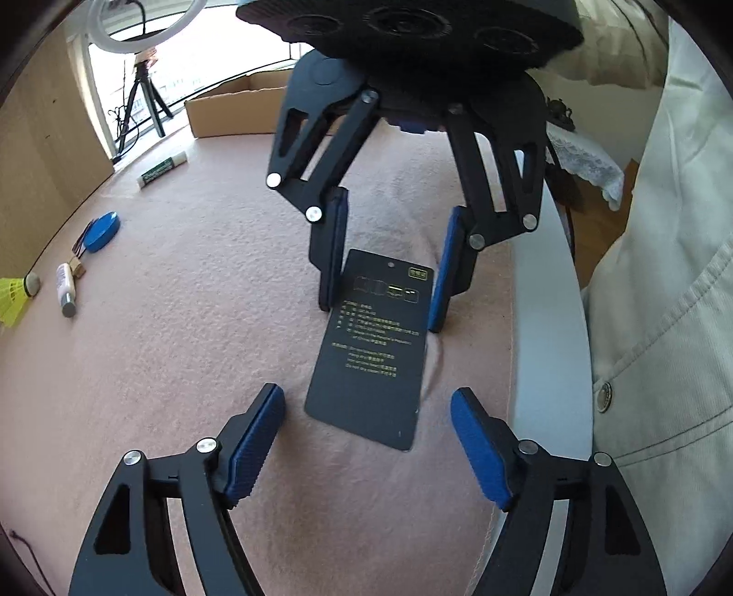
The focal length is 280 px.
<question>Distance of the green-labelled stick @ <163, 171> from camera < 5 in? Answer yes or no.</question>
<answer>No.</answer>
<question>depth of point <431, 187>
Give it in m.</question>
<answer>Roughly 0.214 m.</answer>
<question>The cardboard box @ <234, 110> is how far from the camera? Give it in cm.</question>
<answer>Roughly 25.5 cm.</answer>
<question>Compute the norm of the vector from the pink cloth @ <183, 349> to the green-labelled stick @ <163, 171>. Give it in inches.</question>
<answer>Roughly 10.4 in.</answer>
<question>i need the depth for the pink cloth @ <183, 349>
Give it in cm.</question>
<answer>Roughly 13.0 cm.</answer>
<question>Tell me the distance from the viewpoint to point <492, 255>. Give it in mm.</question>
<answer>Roughly 175 mm.</answer>
